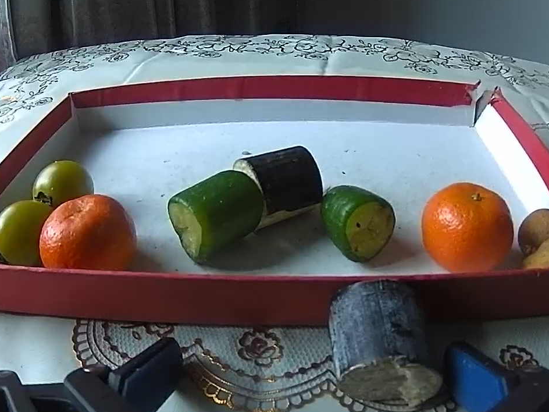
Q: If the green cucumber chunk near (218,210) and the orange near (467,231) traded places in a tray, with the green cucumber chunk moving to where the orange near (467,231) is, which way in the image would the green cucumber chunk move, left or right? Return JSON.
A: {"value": "right"}
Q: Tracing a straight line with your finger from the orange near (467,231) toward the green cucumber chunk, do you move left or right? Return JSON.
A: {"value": "left"}
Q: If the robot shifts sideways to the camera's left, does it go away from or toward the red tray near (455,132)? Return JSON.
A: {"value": "away from"}
